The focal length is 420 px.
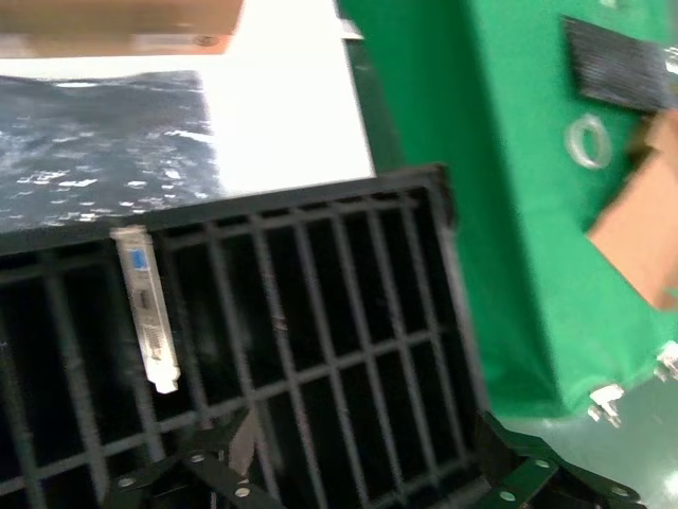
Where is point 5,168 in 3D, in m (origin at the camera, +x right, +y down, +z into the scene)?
(-0.320, -0.085, 0.391)

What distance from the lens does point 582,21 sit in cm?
79.1

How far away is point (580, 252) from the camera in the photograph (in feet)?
2.465

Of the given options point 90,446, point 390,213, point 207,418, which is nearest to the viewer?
point 90,446

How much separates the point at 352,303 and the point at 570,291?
0.525 m

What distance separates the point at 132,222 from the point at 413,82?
0.703 meters

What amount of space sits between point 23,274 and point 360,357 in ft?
0.900

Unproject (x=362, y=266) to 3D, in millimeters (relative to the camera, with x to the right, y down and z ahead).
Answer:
(22, 9, 417)

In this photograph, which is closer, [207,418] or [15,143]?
[207,418]

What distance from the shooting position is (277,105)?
1.679ft

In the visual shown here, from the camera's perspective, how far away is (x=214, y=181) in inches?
18.68

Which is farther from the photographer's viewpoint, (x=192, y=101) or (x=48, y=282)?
(x=192, y=101)

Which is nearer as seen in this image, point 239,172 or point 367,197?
point 367,197

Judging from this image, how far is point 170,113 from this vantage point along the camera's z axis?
1.504ft

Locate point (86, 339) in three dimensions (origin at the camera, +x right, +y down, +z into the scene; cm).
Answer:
(-21.9, 7.1, 35.4)

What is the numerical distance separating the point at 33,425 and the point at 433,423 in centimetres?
35.0

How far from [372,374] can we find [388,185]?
179 mm

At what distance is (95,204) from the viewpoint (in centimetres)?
42.1

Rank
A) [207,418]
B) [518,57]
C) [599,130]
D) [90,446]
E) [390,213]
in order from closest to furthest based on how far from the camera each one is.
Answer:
[90,446]
[207,418]
[390,213]
[518,57]
[599,130]

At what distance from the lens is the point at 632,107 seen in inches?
31.37

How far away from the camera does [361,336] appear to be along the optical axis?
0.392 meters

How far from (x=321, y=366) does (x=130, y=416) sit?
0.162 meters

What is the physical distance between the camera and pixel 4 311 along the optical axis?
28.8 centimetres
